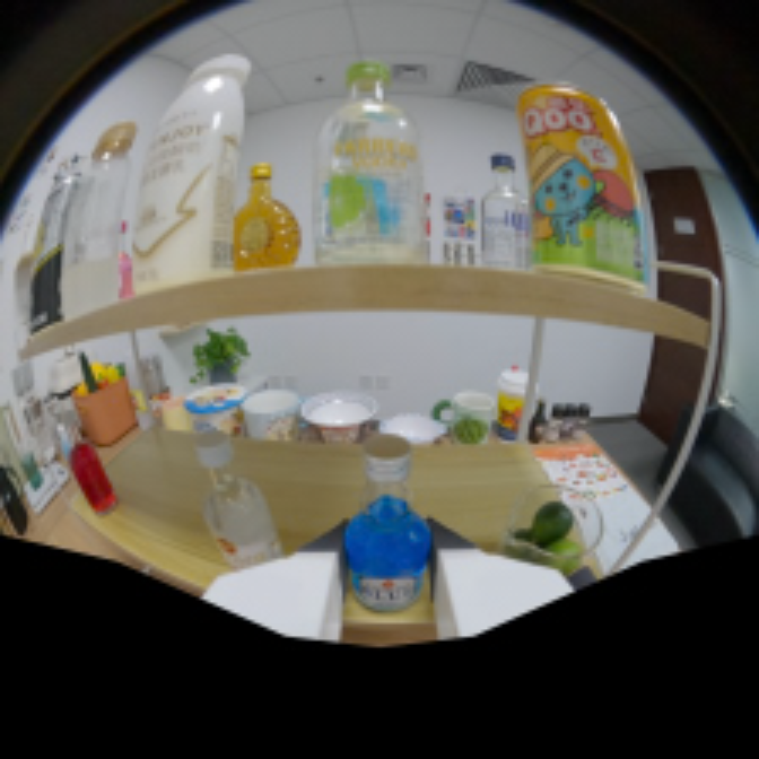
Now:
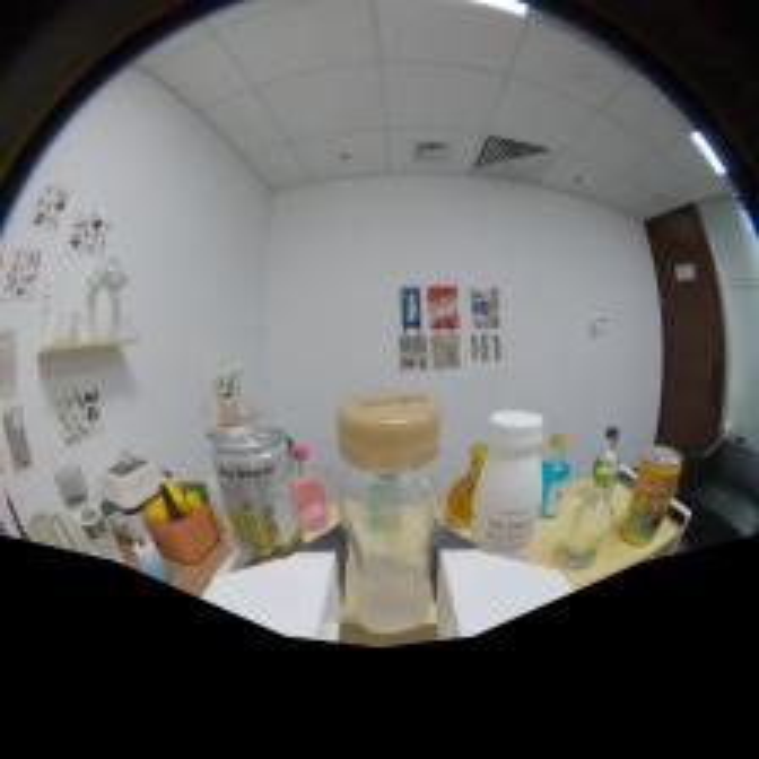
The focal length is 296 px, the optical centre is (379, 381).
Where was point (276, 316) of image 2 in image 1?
hidden
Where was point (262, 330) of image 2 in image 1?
hidden
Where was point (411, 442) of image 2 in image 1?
moved
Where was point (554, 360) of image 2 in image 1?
hidden
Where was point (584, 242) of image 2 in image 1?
hidden
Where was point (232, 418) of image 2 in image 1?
hidden
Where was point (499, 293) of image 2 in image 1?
[475, 204]
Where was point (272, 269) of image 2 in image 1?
[242, 182]
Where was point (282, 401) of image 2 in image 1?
hidden
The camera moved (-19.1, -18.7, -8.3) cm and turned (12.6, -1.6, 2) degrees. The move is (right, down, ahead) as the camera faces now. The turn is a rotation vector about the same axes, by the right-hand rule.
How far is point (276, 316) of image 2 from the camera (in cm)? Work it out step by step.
Match in image 1: hidden, so can't triangulate
Depth by eye ≈ 200.7 cm
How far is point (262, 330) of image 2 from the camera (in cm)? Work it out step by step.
Match in image 1: hidden, so can't triangulate
Depth by eye ≈ 193.3 cm
